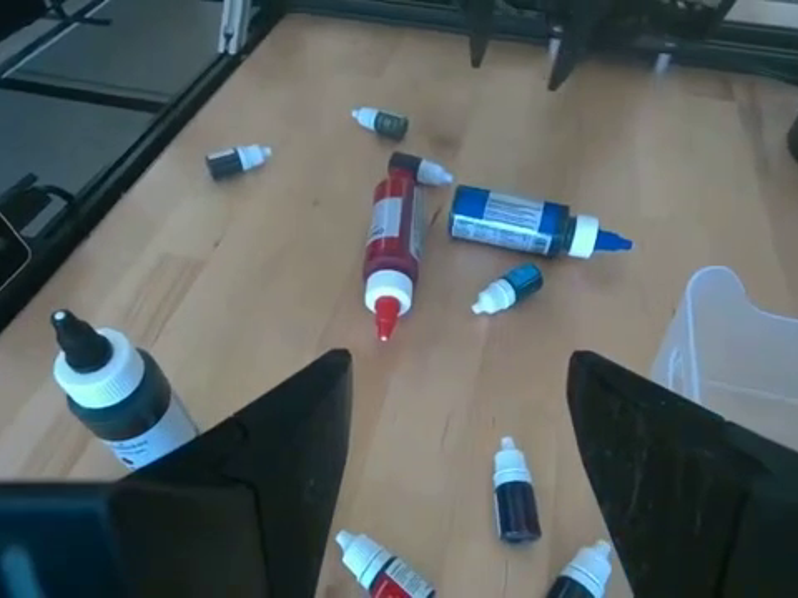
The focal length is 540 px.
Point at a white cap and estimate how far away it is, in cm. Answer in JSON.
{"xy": [584, 240], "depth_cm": 34.5}
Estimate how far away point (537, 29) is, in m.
0.560
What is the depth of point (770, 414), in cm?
29.3
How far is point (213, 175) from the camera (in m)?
0.409
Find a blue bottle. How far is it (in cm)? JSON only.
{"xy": [496, 218], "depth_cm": 34.9}
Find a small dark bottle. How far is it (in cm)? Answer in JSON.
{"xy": [514, 490], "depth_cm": 24.9}
